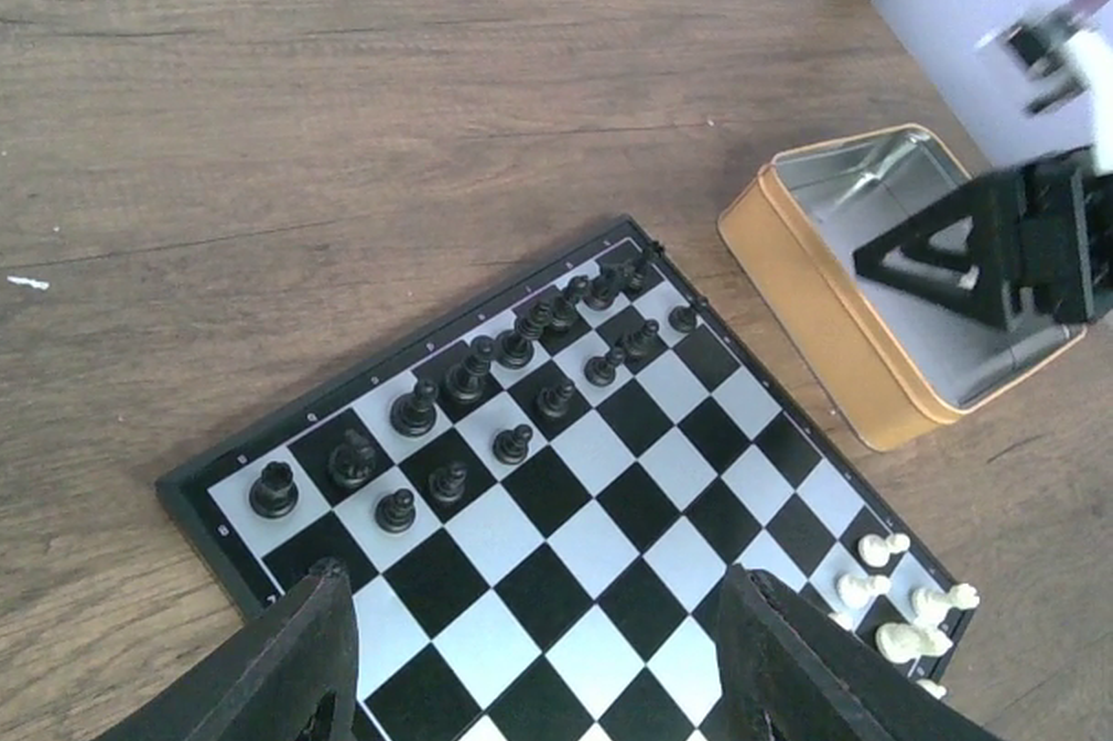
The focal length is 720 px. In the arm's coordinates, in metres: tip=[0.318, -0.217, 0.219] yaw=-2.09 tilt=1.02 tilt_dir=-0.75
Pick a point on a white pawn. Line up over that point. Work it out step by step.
White pawn: pixel (875, 549)
Where the gripper would land: (338, 724)
Offset right in the picture ≈ 0.252 m
Offset up in the picture ≈ 0.082 m
Picture right, in the arm's axes = (cos(yaw), sin(yaw)) = (cos(-2.09), sin(-2.09)) = (-0.496, -0.868)
Picture up, in the arm's axes = (-sin(yaw), cos(yaw)) = (0.868, -0.496)
Move = offset right × picture right + offset up × picture up = 0.252 × (-0.496, -0.868) + 0.082 × (0.868, -0.496) = (-0.054, -0.259) m
New position = tip + move = (0.318, -0.217) + (-0.054, -0.259) = (0.264, -0.476) m
Length of the move = √((-0.054)² + (-0.259)²) = 0.265 m
Lined up before moving (within 0.02 m)? 0.265 ≥ 0.02, so no
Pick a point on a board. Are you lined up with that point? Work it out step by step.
Board: pixel (537, 617)
Where the gripper would land: (338, 724)
Offset right in the picture ≈ 0.071 m
Offset up in the picture ≈ 0.038 m
Picture right, in the arm's axes = (cos(yaw), sin(yaw)) = (cos(-2.09), sin(-2.09)) = (-0.496, -0.868)
Picture up, in the arm's axes = (-sin(yaw), cos(yaw)) = (0.868, -0.496)
Move = offset right × picture right + offset up × picture up = 0.071 × (-0.496, -0.868) + 0.038 × (0.868, -0.496) = (-0.002, -0.080) m
New position = tip + move = (0.318, -0.217) + (-0.002, -0.080) = (0.316, -0.297) m
Length of the move = √((-0.002)² + (-0.080)²) = 0.080 m
Lined up (within 0.02 m)? 0.080 ≥ 0.02, so no
